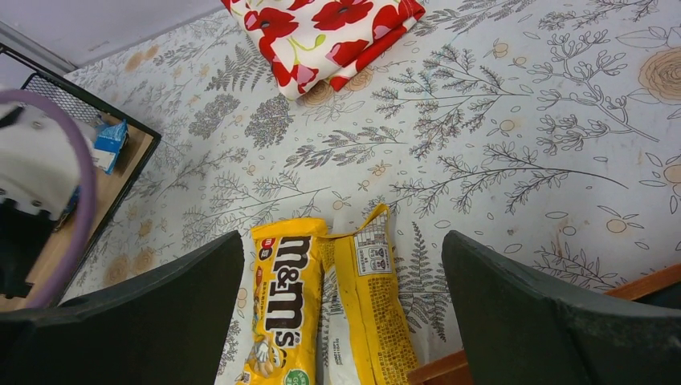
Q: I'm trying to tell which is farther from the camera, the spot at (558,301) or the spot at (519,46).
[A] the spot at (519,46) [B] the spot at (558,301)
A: A
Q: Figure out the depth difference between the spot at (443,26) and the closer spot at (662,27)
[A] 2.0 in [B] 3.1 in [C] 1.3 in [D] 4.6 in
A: B
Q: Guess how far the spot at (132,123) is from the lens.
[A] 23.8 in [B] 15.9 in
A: B
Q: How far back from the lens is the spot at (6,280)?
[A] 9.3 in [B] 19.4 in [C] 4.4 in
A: A
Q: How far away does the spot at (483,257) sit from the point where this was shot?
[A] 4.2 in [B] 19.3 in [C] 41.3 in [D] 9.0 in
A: A
